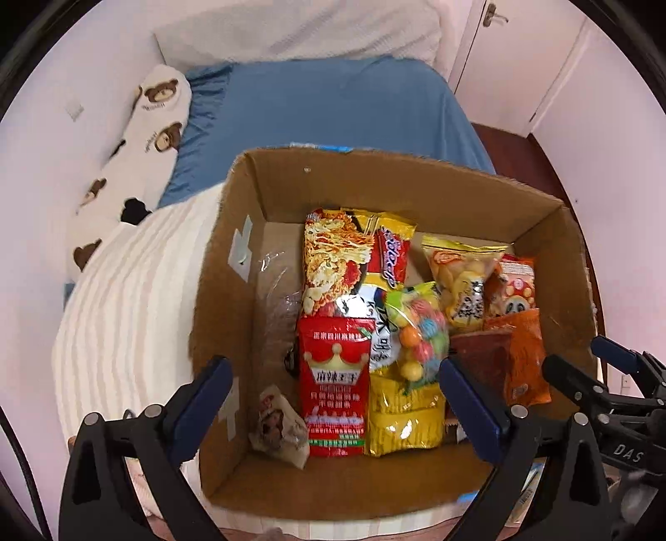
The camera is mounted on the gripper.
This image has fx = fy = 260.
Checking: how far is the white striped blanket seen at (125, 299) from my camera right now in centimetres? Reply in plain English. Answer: Seen from the camera, the white striped blanket seen at (125, 299) lies at a depth of 22.9 cm.
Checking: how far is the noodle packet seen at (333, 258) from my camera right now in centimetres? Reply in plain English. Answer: Seen from the camera, the noodle packet seen at (333, 258) lies at a depth of 21.6 cm.
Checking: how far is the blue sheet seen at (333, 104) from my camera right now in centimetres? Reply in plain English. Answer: Seen from the camera, the blue sheet seen at (333, 104) lies at a depth of 82.2 cm.
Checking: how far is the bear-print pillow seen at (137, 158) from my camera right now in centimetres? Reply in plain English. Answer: Seen from the camera, the bear-print pillow seen at (137, 158) lies at a depth of 66.2 cm.
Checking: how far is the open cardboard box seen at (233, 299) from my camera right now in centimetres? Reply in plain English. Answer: Seen from the camera, the open cardboard box seen at (233, 299) lies at a depth of 18.8 cm.
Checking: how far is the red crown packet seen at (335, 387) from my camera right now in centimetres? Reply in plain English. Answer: Seen from the camera, the red crown packet seen at (335, 387) lies at a depth of 19.7 cm.
